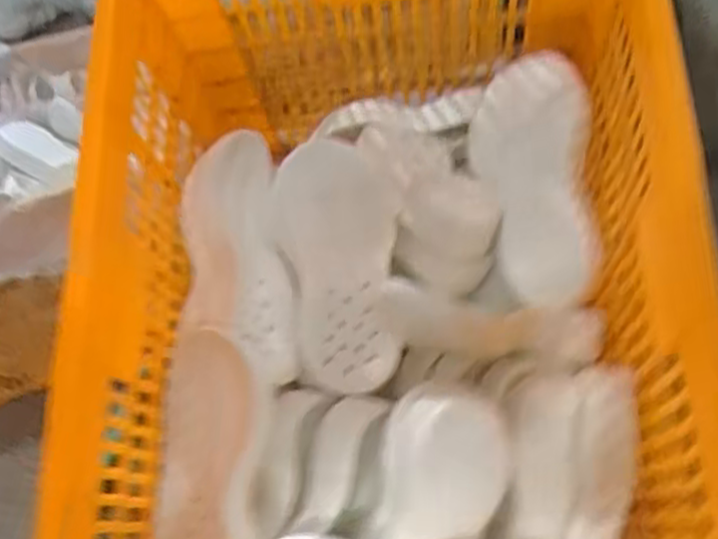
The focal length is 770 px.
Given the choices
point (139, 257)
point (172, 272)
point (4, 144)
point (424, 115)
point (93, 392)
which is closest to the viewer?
point (93, 392)

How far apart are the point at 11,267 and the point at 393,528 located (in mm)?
980

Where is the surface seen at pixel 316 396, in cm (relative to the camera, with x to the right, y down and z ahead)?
(-4.1, 12.3, 74.0)

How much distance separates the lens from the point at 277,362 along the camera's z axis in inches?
28.92

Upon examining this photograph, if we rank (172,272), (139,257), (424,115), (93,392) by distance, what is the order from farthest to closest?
(424,115) → (172,272) → (139,257) → (93,392)

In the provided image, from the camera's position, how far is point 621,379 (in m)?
0.712

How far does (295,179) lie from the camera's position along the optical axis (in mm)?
817

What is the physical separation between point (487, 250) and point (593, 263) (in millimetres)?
109

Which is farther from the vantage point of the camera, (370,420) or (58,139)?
(58,139)

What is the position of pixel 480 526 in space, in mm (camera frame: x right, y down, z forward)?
(106, 225, 676)

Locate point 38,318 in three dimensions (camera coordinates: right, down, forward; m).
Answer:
(-0.587, 0.090, 1.392)

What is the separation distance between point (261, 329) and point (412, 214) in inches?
7.66

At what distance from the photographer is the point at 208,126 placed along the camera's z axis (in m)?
0.963

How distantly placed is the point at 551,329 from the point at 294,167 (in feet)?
1.035

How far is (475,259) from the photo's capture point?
0.809 meters

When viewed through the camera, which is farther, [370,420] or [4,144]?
[4,144]

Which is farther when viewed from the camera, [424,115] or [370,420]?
[424,115]

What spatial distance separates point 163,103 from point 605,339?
1.674 feet

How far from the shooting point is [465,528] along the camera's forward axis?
68.1 cm

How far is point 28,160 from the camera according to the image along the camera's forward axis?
1440 mm

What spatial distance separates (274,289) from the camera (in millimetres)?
801

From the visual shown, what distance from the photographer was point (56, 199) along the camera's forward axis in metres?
1.342

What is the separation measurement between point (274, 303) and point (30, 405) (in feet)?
2.941
